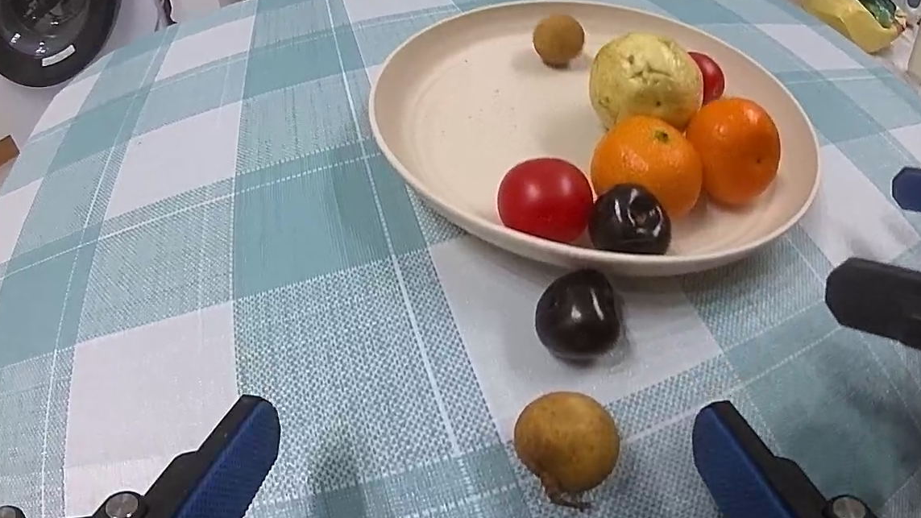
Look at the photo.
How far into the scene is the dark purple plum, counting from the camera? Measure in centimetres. 16.5 centimetres
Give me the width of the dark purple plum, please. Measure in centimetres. 3.2 centimetres
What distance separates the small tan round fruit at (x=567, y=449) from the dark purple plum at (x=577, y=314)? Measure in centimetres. 5.0 centimetres
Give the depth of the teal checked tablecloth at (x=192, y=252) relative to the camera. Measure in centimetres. 21.0 centimetres
